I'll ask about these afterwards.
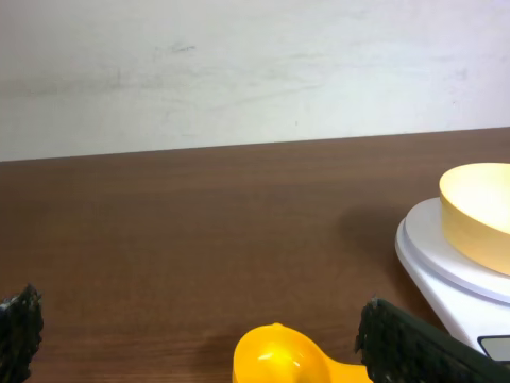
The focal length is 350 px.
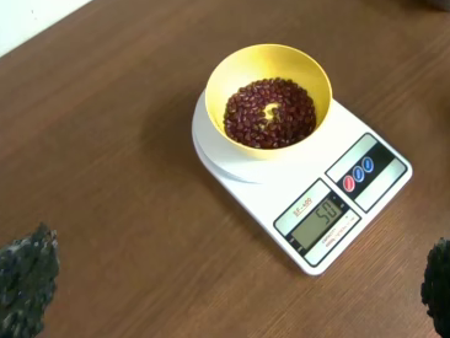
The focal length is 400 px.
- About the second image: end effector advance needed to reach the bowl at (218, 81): 303 mm.
